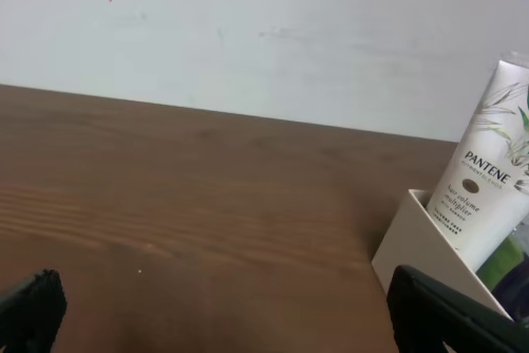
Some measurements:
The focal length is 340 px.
Q: Along the approach direction, how far is the Pantene tube @ x=497, y=174 past the fingertips?
A) 3 centimeters
B) 6 centimeters
C) 12 centimeters
D) 1 centimeter
A: C) 12 centimeters
Q: Find the left/right offset of the Pantene tube @ x=497, y=174 relative to the tips of the gripper.
A) right: 18 centimeters
B) left: 18 centimeters
A: A) right: 18 centimeters
